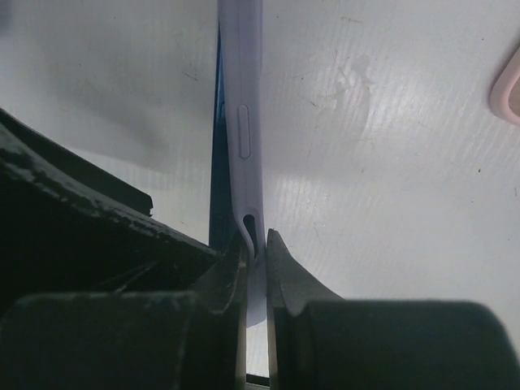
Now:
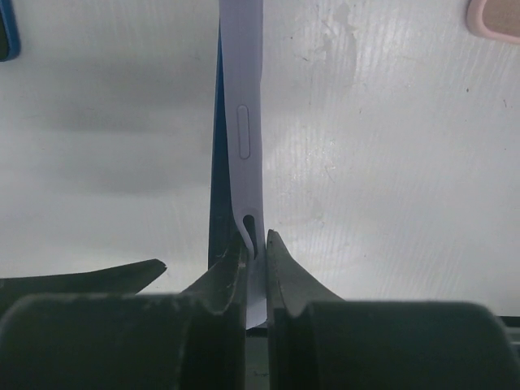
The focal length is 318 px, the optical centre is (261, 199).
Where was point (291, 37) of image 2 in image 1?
[302, 78]
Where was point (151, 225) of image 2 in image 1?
hidden
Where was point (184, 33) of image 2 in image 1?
[186, 50]
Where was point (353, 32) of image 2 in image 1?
[370, 86]
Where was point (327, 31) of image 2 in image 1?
[342, 79]
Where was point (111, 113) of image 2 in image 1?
[86, 119]
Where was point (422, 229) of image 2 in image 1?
hidden
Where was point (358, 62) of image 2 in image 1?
[369, 119]
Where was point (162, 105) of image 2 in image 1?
[145, 121]
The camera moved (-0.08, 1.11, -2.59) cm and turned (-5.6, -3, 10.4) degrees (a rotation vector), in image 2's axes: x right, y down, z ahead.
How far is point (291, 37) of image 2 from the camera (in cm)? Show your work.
In image 1: (302, 78)
Lens distortion: small
Without the rotation = (302, 78) rotated by (5.6, 3, -10.4) degrees = (295, 33)
Disparity in x = 295 − 291 = 4 px, too small to triangulate
Depth by eye ≈ 18.5 cm
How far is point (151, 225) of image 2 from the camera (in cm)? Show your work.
In image 1: hidden, so can't triangulate
Depth by eye ≈ 25.9 cm
